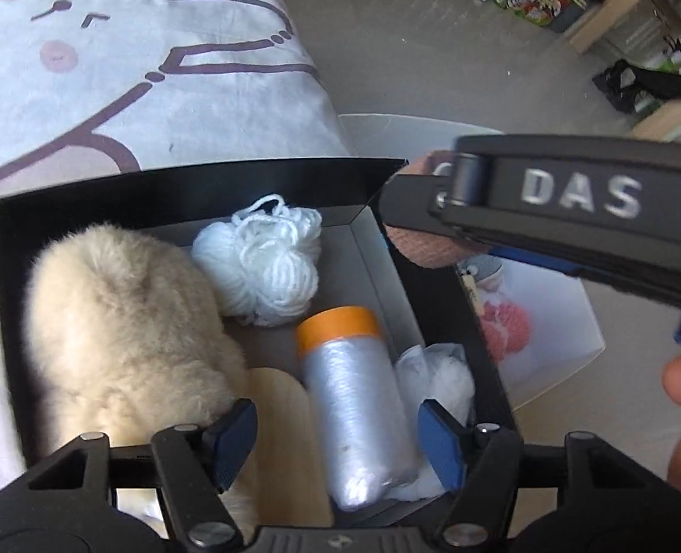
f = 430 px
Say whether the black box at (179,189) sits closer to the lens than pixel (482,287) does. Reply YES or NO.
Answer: YES
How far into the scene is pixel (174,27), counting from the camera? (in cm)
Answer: Somewhere near 29.1 cm.
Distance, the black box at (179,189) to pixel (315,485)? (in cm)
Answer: They're about 14.4 cm apart.
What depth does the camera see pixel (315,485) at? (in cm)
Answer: Roughly 17.4 cm.
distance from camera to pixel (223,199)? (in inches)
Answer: Its depth is about 7.7 in.
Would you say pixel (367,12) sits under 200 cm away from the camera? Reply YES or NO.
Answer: YES
